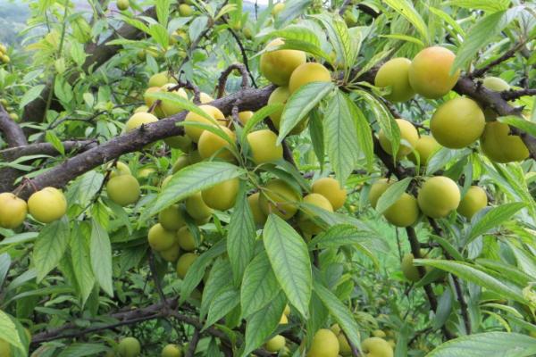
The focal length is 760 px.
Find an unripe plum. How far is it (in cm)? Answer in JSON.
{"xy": [457, 123], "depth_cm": 64.4}
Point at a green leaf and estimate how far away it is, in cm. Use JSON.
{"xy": [474, 277], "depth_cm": 56.9}
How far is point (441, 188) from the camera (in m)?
0.806
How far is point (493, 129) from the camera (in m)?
0.667
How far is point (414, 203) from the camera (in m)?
0.858
